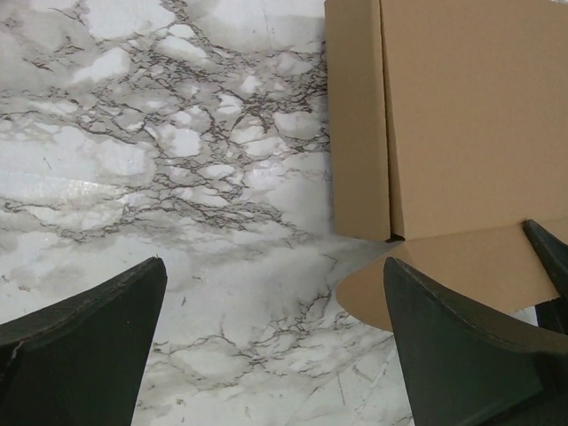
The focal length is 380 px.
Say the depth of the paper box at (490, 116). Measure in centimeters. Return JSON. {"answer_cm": 28.7}
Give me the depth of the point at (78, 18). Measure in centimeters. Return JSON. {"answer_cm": 26.1}
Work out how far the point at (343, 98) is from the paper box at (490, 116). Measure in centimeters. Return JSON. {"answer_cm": 11.4}
